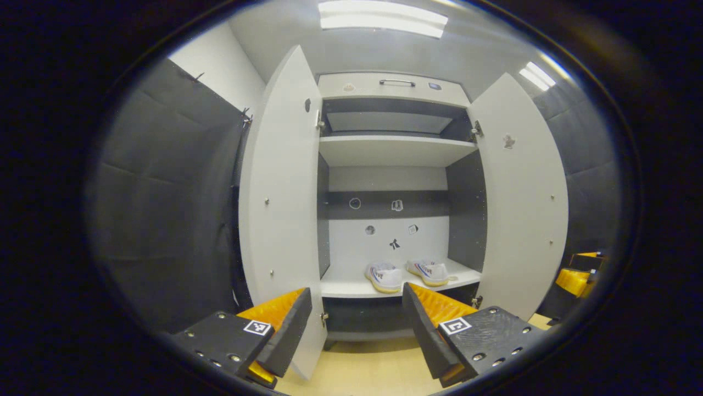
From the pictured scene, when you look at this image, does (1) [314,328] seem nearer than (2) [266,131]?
No

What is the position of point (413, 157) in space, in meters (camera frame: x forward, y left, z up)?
(0.617, -0.231, 0.181)

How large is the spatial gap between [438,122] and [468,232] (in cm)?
51.7

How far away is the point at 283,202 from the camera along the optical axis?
25.5 cm

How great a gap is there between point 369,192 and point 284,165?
498mm

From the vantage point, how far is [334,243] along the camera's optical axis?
2.313 ft

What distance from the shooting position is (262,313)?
86 millimetres

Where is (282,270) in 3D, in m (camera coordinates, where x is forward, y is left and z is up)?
(0.228, 0.105, -0.120)

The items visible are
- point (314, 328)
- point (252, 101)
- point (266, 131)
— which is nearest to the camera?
point (266, 131)

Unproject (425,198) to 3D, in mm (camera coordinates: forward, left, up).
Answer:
(712, -317, 2)

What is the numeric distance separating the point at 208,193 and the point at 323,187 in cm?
84.3

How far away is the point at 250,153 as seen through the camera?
17.0 cm

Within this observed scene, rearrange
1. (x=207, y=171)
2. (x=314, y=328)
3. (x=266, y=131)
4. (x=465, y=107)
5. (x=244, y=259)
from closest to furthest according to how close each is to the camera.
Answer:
(x=244, y=259)
(x=266, y=131)
(x=314, y=328)
(x=465, y=107)
(x=207, y=171)

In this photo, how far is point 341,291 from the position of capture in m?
0.44

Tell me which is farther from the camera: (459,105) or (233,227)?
(233,227)

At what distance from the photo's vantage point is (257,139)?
176 mm

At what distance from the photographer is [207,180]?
2.754 feet

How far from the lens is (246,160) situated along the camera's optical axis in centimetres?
16.9

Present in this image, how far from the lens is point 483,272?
1.288 ft

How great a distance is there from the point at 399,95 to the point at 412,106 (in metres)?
0.08

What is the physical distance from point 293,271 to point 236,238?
0.96 m

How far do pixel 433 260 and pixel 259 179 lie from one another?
75.9 cm

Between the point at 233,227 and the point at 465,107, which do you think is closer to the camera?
the point at 465,107
